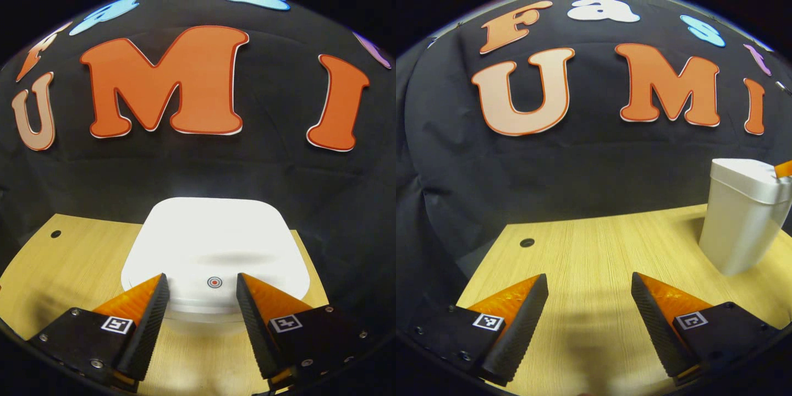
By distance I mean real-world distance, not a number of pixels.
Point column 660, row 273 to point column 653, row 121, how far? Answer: 0.438 meters
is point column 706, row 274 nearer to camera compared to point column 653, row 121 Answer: yes
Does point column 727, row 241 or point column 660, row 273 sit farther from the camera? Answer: point column 660, row 273
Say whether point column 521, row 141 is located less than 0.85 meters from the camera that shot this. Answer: yes
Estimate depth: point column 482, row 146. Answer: 0.425 meters
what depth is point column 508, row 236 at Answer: 0.525 meters
